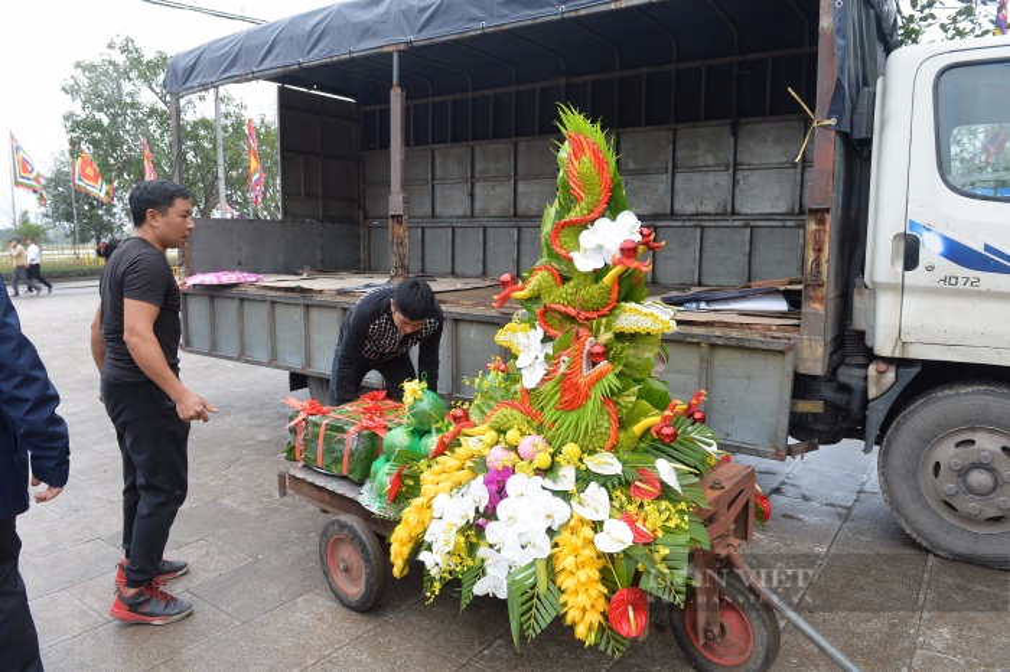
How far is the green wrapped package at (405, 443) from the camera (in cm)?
308.4
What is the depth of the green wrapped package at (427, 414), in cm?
314.6
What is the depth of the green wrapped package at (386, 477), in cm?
298.0
